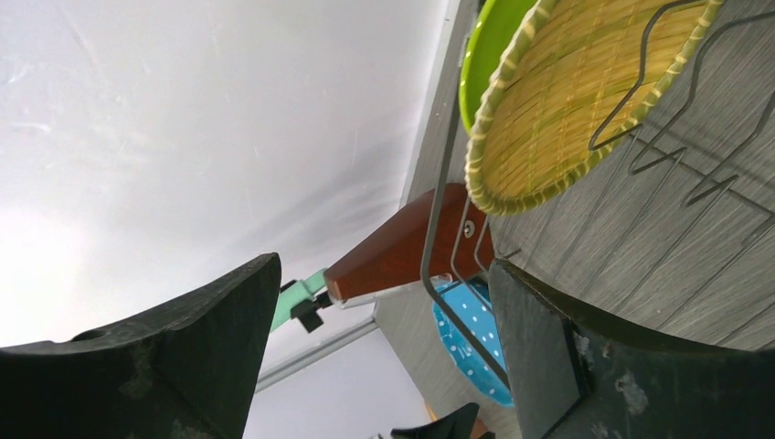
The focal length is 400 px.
**Question:** Please say if the green plate at (483, 57) is on the left or right of the tool.
**Answer:** right

**Question:** For alignment with the dish rack at (714, 187), is a rightward move of the end effector required?
**Answer:** yes

**Question:** If I wanted my jaws lined up with the round woven-look yellow-rimmed plate at (563, 78), how far would I slide sideways?
**Answer:** right by 3.6 inches

**Question:** how far ahead along the gripper direction is the green plate at (483, 57)
**Answer:** about 4.3 inches

**Question:** How far in the gripper's pointing direction does the dish rack at (714, 187) lie beyond the fingertips?
**Answer:** about 4.0 inches

**Question:** gripper pushed 7 inches where it points... still short of the round woven-look yellow-rimmed plate at (563, 78)?
**Answer:** no

